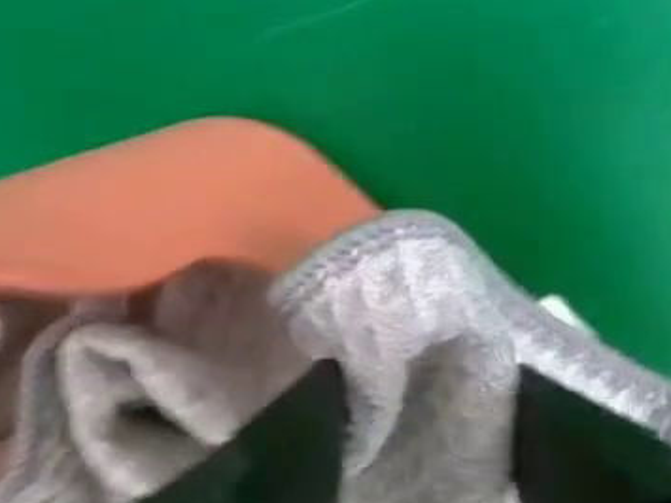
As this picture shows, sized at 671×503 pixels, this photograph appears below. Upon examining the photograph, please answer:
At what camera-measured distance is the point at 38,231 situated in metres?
0.10

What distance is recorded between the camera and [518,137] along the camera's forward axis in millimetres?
169

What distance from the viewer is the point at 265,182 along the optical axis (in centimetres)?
15.0

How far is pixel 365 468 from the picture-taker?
0.10 meters

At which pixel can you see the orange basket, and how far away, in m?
[93,203], 0.113 m

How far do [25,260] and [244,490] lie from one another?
0.05 m

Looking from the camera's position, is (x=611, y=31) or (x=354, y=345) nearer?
(x=354, y=345)

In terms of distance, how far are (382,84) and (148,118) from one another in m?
0.08

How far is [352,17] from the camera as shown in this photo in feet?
0.55

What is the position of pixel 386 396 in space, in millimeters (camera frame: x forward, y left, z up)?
(95, -8, -23)

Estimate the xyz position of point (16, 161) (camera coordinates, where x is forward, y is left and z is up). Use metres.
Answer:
(0.224, 0.113, 0.032)

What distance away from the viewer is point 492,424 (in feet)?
0.30

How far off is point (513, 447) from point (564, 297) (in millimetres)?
104

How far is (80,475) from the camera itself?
129 mm

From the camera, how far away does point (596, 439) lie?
72 millimetres

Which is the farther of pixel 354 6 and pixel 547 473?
pixel 354 6

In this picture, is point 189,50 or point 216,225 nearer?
point 216,225

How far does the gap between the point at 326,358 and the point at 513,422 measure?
0.103 feet
